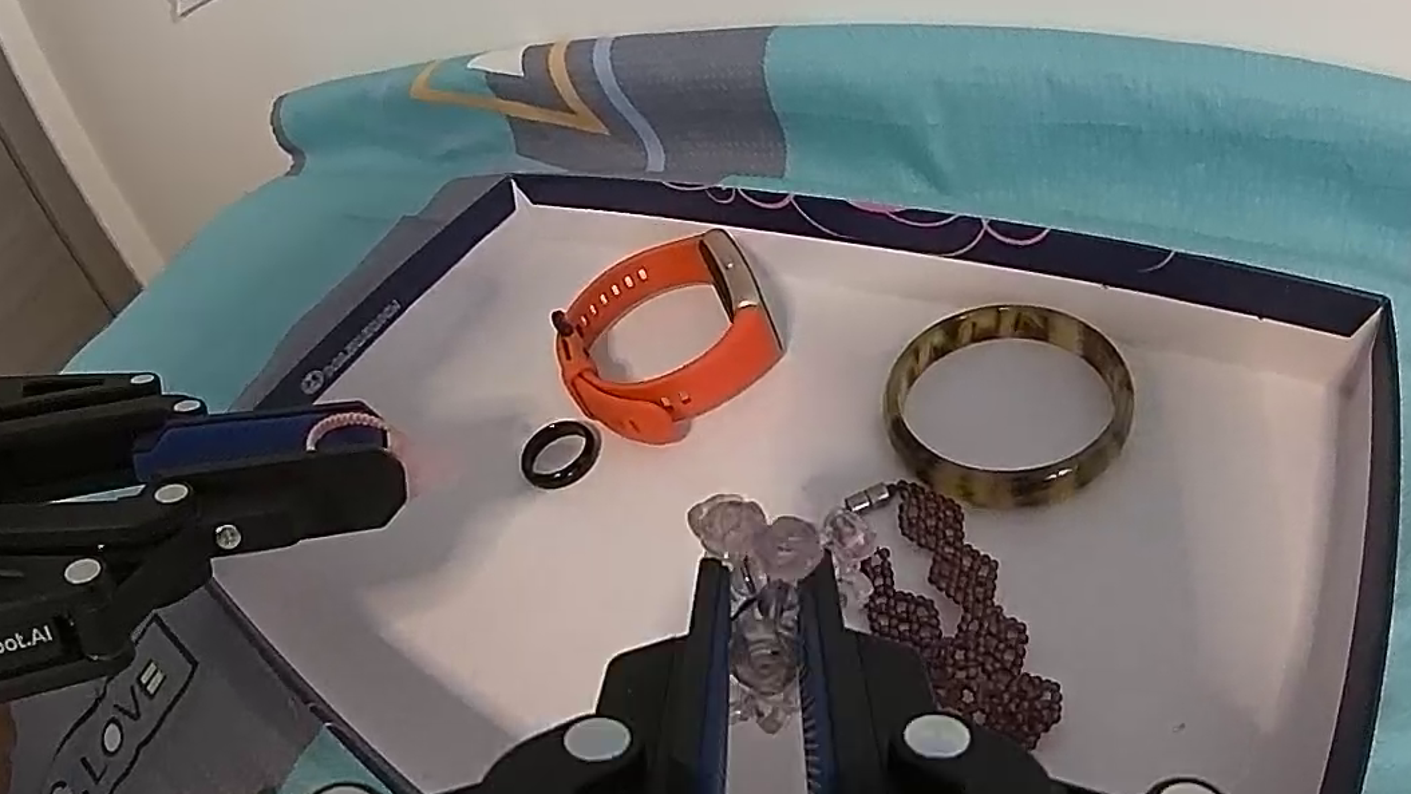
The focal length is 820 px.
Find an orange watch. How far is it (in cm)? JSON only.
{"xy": [643, 411], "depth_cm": 20.9}
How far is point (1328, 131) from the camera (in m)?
0.21
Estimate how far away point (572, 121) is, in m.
0.38
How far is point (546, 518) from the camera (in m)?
0.21
